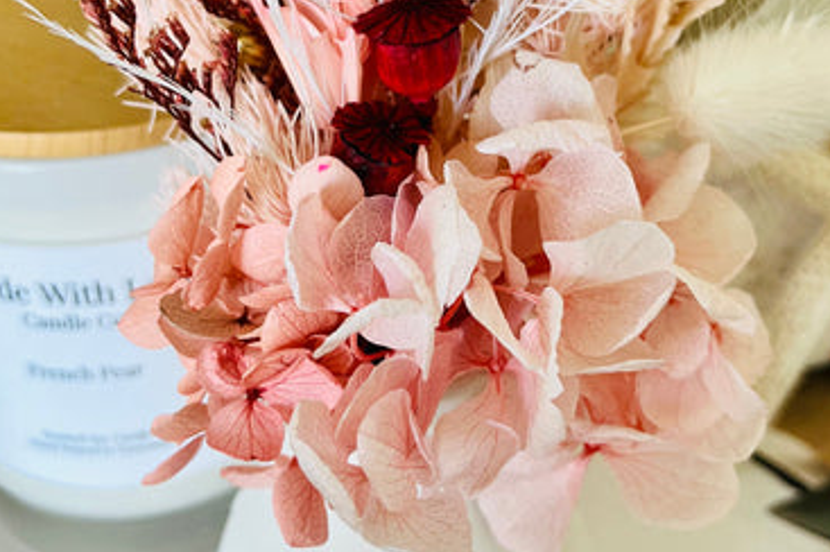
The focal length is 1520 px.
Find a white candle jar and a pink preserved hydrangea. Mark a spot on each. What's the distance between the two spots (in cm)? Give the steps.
White candle jar: at (35, 240), depth ≈ 34.5 cm
Pink preserved hydrangea: at (467, 331), depth ≈ 26.6 cm
Offset across the image ≈ 9.5 cm
Depth offset = 34.5 - 26.6 = 7.9 cm
Straight-line distance = sqrt(offset across the image^2 + depth offset^2) = sqrt(9.5^2 + 7.9^2) = 12.4 cm
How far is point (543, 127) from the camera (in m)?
0.246
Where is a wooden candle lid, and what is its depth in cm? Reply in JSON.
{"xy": [3, 75], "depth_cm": 36.3}
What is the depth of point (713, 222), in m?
0.277
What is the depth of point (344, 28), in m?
0.254
